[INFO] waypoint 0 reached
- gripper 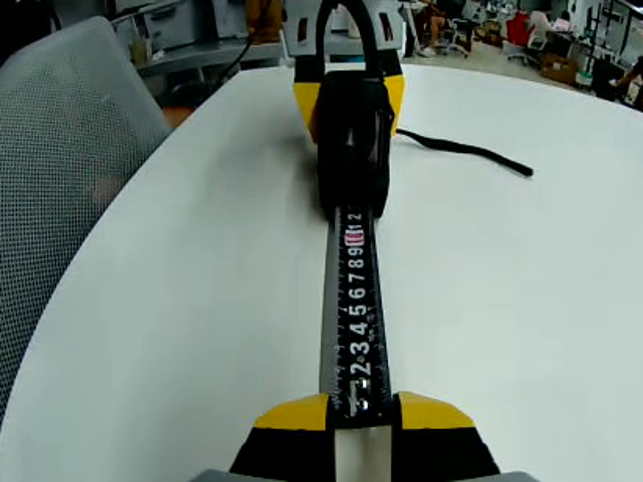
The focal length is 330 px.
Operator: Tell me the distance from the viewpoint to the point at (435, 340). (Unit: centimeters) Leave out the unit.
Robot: 14.8
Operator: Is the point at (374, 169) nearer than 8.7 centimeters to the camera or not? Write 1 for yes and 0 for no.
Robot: 0
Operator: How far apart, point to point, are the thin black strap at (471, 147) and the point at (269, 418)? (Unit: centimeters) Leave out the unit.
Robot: 27.9
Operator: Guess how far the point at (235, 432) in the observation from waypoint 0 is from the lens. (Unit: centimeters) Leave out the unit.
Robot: 12.1
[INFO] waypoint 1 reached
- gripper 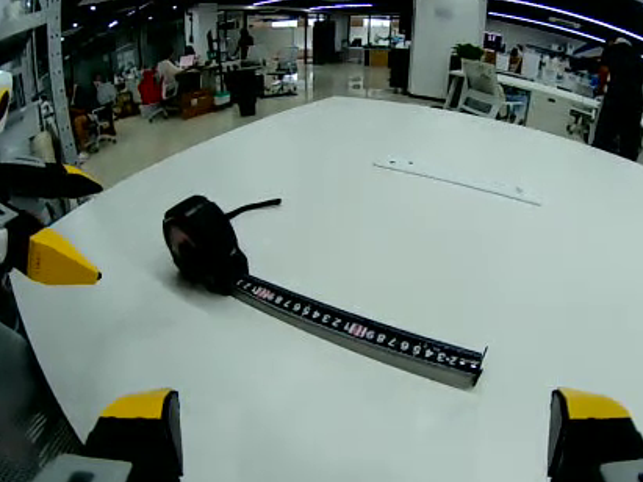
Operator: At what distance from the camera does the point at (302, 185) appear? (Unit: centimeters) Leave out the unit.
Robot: 51.0
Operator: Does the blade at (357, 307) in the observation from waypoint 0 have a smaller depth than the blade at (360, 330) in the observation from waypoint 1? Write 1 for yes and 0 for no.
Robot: 1
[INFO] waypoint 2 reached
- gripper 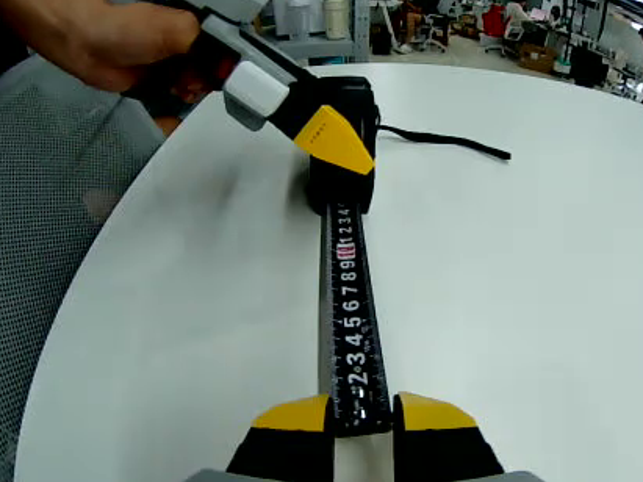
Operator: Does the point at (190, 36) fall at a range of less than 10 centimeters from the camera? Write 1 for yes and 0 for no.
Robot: 0
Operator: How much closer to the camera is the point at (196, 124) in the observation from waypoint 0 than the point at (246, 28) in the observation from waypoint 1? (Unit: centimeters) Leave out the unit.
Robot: 468.8
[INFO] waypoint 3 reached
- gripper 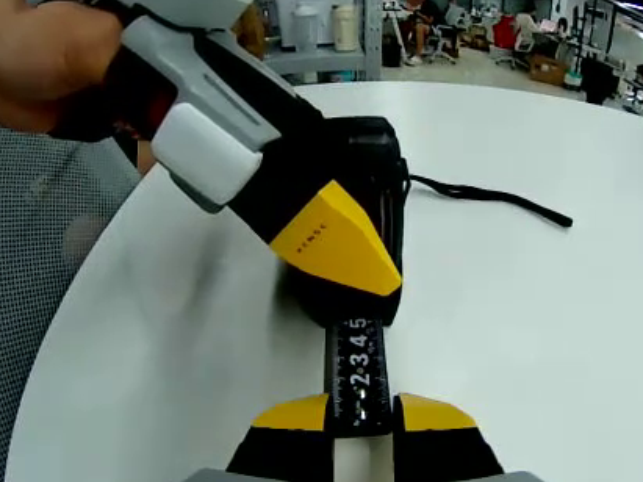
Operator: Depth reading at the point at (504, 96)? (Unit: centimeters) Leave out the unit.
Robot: 43.6
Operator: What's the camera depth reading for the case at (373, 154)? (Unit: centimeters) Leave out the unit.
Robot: 13.2
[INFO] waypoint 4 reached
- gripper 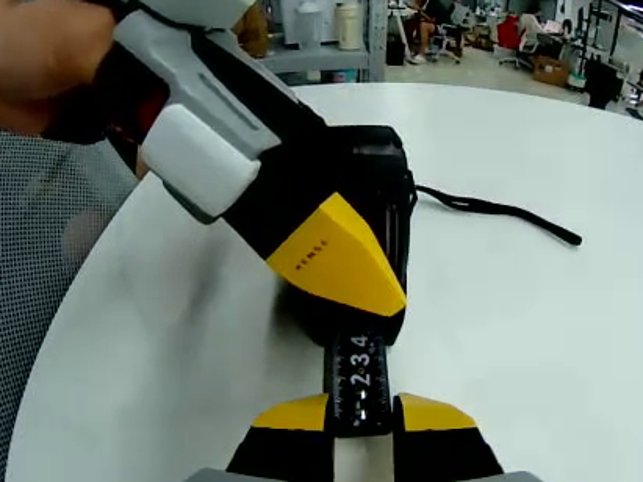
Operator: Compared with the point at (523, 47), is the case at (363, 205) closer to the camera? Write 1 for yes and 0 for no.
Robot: 1
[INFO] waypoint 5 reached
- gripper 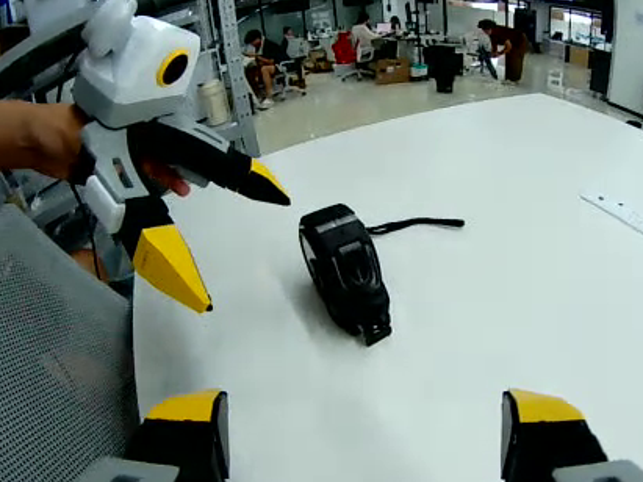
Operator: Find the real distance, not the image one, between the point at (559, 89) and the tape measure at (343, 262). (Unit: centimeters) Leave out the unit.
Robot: 541.4
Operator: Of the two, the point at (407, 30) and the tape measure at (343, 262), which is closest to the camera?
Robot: tape measure at (343, 262)
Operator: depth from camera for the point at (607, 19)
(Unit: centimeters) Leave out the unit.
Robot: 291.1
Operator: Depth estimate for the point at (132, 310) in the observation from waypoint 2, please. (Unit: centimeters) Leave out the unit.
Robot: 18.1
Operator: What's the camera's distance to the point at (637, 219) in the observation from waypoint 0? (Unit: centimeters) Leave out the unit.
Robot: 19.9
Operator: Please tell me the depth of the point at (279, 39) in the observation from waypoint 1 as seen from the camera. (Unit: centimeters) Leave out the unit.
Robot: 524.3
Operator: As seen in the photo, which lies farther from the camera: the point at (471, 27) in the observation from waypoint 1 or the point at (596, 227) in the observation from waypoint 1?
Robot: point at (471, 27) in the observation from waypoint 1
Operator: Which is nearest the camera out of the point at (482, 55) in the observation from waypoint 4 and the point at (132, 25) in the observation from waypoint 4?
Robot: point at (132, 25) in the observation from waypoint 4
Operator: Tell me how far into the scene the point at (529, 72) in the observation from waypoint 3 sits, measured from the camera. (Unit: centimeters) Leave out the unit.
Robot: 343.6
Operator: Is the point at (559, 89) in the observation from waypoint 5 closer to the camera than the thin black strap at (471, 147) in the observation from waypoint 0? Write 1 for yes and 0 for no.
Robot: 0
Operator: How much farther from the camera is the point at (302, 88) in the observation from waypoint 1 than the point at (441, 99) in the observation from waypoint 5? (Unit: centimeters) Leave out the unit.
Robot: 161.7
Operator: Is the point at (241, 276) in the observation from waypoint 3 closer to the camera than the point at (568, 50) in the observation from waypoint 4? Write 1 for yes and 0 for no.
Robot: 1
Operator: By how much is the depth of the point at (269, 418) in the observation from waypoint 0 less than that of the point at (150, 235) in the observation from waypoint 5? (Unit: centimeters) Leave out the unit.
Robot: 5.5
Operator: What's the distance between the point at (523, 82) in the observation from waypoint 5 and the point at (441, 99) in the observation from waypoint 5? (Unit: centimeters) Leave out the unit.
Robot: 186.7
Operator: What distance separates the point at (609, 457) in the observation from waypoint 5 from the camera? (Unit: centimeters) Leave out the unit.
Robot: 11.8
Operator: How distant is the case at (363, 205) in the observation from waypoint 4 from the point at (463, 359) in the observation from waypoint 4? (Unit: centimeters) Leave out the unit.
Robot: 8.5
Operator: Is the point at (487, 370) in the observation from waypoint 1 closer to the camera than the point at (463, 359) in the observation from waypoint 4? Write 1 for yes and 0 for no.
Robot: 0
